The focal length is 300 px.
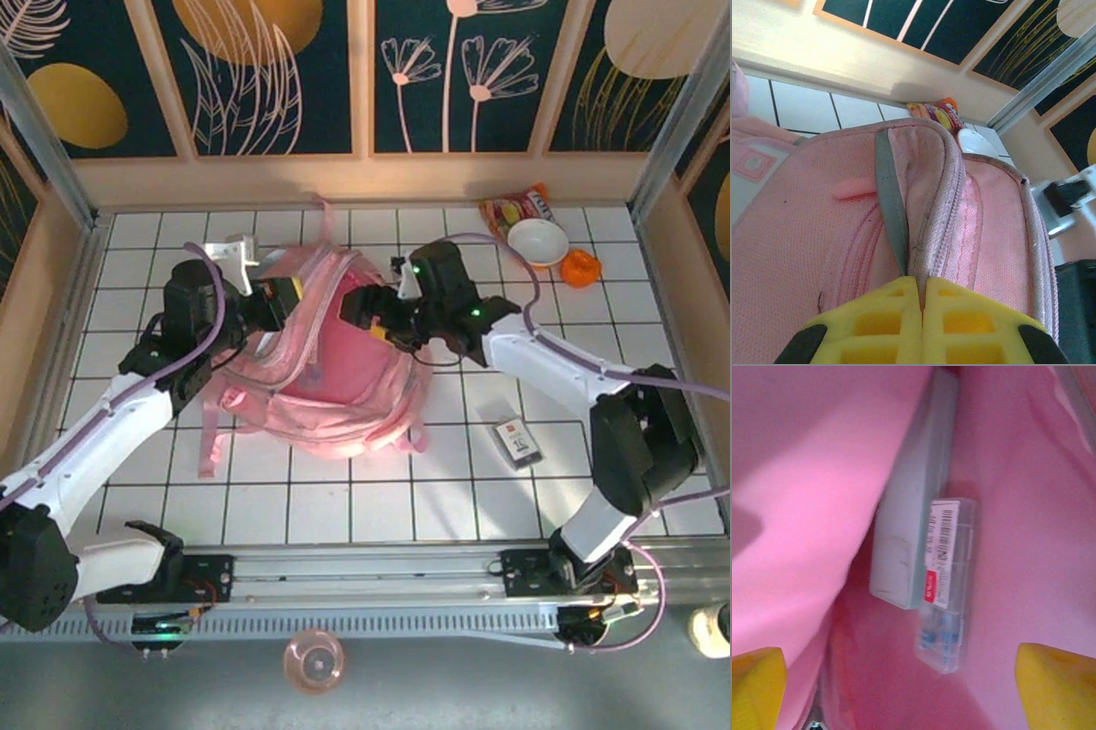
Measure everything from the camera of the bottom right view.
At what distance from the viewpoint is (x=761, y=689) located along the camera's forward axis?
76mm

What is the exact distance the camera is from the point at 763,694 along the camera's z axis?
78mm

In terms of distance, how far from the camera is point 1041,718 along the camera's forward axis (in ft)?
0.266

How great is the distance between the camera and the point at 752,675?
0.072 meters

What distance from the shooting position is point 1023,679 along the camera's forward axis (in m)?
0.092

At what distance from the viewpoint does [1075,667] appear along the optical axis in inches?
2.95

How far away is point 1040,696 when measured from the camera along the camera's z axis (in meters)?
0.081

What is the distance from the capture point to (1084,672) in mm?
74
